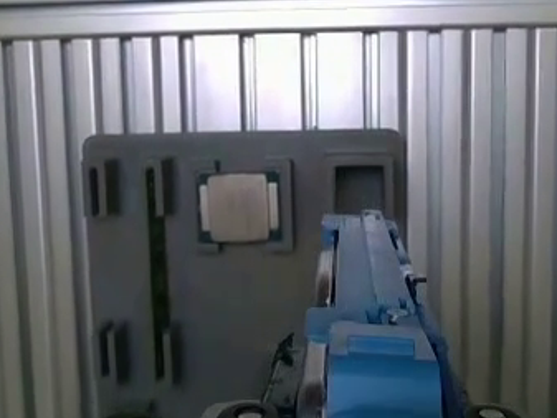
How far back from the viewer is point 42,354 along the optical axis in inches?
17.77

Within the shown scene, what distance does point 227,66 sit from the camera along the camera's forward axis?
41.8 cm

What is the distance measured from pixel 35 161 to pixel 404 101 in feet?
0.799

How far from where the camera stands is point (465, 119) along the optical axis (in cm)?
41.0

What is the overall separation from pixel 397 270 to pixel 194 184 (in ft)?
0.837

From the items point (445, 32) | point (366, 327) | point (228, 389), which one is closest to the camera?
point (366, 327)

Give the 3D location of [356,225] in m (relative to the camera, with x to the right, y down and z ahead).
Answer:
(0.028, 0.006, 0.234)

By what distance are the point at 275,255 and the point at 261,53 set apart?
0.129 metres

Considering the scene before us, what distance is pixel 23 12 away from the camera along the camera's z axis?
0.426 m

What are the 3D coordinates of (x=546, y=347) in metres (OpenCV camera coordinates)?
(0.173, 0.089, 0.419)

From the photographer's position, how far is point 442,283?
0.420m

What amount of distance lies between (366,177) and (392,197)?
21 millimetres

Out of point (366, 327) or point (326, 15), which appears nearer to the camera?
point (366, 327)

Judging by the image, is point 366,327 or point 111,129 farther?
point 111,129

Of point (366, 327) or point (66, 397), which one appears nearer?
point (366, 327)

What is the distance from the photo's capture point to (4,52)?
0.432m

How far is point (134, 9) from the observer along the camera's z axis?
42.2cm

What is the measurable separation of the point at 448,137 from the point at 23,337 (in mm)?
313

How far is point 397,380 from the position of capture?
0.113 metres

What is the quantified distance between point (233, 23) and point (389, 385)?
338mm

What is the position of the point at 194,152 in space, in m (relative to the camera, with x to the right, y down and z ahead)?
(-0.053, -0.036, 0.418)

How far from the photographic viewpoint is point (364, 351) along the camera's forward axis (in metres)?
0.119

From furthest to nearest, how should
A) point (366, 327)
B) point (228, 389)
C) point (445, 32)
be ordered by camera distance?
1. point (228, 389)
2. point (445, 32)
3. point (366, 327)
